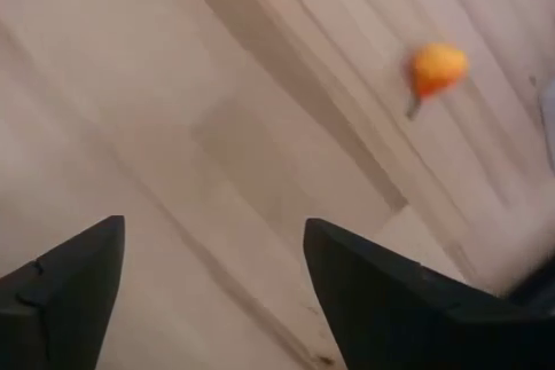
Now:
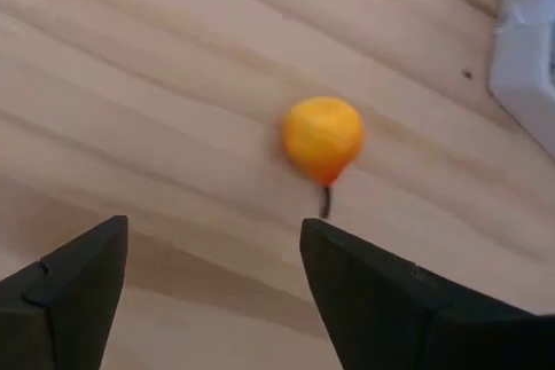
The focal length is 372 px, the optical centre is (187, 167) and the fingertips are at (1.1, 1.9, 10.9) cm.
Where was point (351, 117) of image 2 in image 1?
[459, 61]
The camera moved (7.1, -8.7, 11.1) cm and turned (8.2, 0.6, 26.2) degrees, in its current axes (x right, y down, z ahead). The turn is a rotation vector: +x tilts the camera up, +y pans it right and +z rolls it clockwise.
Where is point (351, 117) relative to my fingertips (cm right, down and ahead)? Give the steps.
In image 1: (459, 61)
Lens distortion: small
With the camera's turn undone = (459, 61) rotated by (-8.2, -0.6, -26.2) degrees = (381, 15)
Shift in y = 15 - 117 = -102 px
Pixels from centre = 15 - 167 = -152 px
Depth = (focal length * move down - pixels from centre * move ahead) / shift = (372 * (-8.7) - (-152) * 11.1) / (-102) = (-3236.4 - (-1687.2)) / (-102) = -1549.2 / (-102) = 15.2 cm
Right of the camera = (x - centre x) * depth / focal length = (351 - 187) * 15.2 / 372 = 6.7 cm
Down from the camera = (y - centre y) * depth / focal length = (117 - 167) * 15.2 / 372 = -2.0 cm
Offset = (right, down, depth) - fingertips = (6.7, -2.0, 15.2) - (1.1, 1.9, 10.9) = (5.6, -3.9, 4.3) cm
Would closing now pinch that exact spot? no
